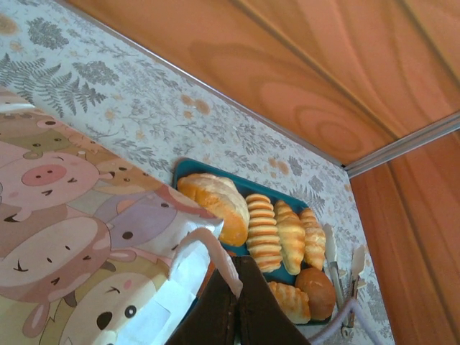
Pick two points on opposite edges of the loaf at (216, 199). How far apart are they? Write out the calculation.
Real size: about 13.5 cm
Endpoints: (196, 174), (246, 235)
Size in pixels = sqrt((246 - 196)^2 + (235 - 174)^2) = 79 px
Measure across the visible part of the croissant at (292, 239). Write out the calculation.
Real size: about 13.7 cm
Endpoints: (286, 204), (298, 272)
Size in pixels = sqrt((298 - 286)^2 + (272 - 204)^2) = 69 px
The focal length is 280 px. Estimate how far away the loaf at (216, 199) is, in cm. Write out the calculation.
Distance from the camera = focal length * real size / size in pixels = 280 * 13.5 / 79 = 47.8 cm
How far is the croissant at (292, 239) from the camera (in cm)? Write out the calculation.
Distance from the camera = focal length * real size / size in pixels = 280 * 13.7 / 69 = 55.6 cm
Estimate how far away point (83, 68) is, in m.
0.463
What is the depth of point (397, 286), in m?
0.777
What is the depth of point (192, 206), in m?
0.210
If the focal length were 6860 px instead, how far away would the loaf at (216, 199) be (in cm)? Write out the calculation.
Distance from the camera = focal length * real size / size in pixels = 6860 * 13.5 / 79 = 1172.3 cm
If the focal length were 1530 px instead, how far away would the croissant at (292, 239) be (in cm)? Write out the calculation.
Distance from the camera = focal length * real size / size in pixels = 1530 * 13.7 / 69 = 303.8 cm
